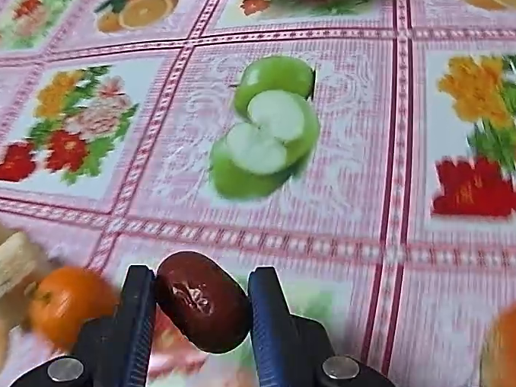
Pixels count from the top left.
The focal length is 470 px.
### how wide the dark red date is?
2.0 centimeters

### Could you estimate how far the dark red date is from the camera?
11.4 centimeters.

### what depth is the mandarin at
I'd say 16.0 centimeters.

